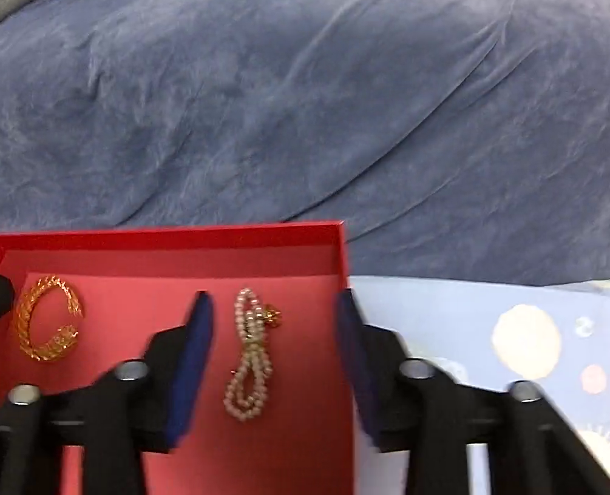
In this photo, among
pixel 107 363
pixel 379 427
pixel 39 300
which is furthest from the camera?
pixel 39 300

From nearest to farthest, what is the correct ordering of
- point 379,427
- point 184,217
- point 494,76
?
point 379,427 → point 494,76 → point 184,217

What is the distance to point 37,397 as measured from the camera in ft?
0.210

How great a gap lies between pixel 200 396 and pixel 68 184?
742 mm

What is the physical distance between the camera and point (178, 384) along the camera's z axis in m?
0.080

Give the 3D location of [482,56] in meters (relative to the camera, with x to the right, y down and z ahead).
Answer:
(0.276, -0.276, 0.463)

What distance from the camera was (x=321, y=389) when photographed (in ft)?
0.599

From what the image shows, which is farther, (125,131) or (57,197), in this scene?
(57,197)

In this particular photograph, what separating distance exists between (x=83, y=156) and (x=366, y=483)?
2.488 feet

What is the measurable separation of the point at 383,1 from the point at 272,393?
20.73 inches

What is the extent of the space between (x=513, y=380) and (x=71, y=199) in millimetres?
883

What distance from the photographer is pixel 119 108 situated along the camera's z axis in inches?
22.32

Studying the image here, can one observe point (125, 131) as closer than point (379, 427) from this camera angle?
No

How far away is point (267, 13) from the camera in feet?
1.538

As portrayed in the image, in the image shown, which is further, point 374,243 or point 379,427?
point 374,243

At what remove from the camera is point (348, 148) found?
0.575 m

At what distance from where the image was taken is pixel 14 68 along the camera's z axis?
0.518 metres

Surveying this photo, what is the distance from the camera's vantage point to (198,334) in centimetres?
10.1

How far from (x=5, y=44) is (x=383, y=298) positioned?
0.899 m

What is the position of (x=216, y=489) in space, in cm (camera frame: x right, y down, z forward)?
(-4.1, 12.4, 15.6)

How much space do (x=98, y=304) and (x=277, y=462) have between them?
148 millimetres

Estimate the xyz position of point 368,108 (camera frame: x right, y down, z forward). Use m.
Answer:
(0.098, -0.206, 0.530)

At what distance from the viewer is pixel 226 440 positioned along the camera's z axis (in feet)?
0.560
